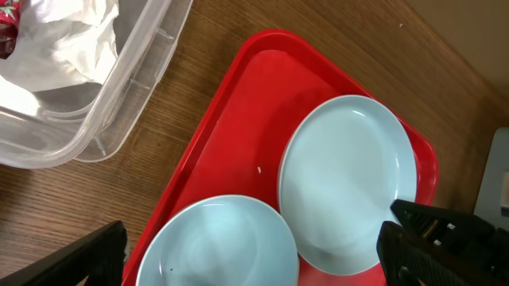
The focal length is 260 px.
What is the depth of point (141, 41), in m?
0.11
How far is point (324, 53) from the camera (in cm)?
28.2
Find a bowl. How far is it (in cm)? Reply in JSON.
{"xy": [347, 169], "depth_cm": 28.9}
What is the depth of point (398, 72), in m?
0.33
